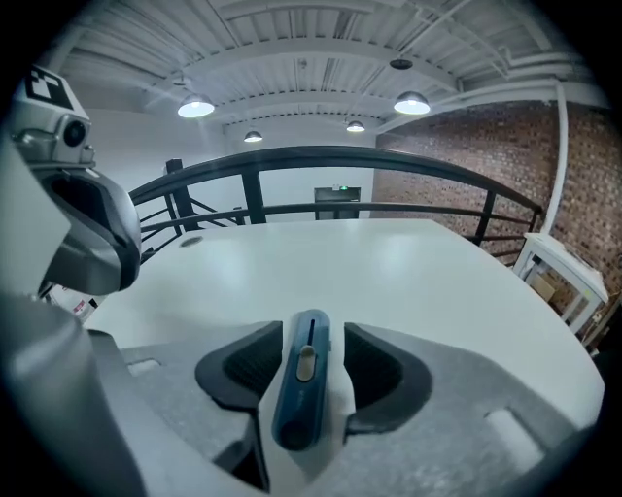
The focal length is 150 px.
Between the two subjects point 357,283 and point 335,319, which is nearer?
point 335,319

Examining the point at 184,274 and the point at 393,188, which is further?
the point at 393,188

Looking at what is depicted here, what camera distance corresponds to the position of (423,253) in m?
0.230

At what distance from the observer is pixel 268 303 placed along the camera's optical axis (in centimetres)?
15.3

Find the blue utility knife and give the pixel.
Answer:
[301, 383]

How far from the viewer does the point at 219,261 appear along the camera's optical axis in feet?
0.743

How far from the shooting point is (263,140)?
4.034 m

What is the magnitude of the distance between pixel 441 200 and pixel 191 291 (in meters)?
3.697

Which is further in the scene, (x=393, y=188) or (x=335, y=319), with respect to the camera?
(x=393, y=188)

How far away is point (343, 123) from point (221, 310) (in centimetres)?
560.5

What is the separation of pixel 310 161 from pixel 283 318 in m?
0.512

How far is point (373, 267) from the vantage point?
205 millimetres

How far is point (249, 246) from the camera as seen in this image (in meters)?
0.272

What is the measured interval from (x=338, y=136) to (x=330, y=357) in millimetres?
5511

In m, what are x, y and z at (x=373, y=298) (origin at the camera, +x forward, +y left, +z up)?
(0.155, -0.069, -0.056)

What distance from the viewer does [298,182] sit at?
484.0 cm

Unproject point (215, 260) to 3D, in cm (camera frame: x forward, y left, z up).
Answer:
(22.8, 17.0, -2.0)

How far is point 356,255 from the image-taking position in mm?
233
